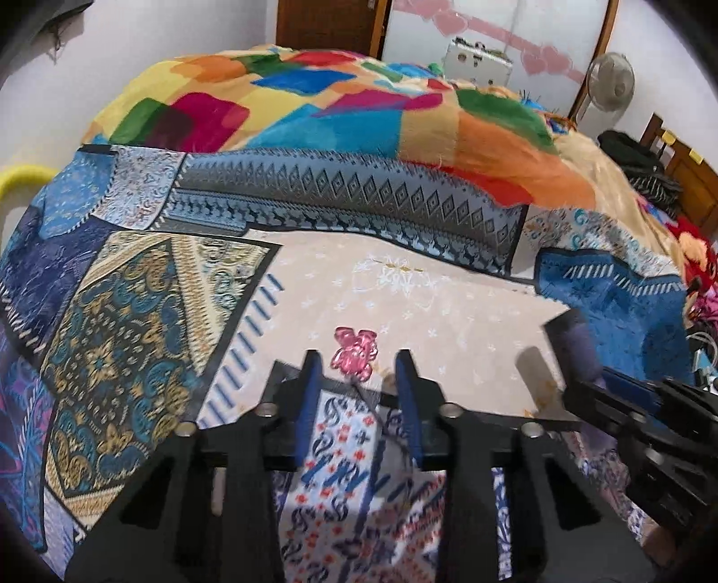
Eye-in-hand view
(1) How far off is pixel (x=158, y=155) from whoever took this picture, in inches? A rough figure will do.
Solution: 11 in
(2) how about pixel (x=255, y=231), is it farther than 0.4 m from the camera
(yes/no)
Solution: no
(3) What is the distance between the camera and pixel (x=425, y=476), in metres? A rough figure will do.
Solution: 0.10 m
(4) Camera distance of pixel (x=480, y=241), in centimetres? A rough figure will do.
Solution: 23 cm
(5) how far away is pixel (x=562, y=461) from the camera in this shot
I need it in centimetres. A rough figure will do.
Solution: 5 cm
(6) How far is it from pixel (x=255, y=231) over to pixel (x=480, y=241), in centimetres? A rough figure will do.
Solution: 22 cm
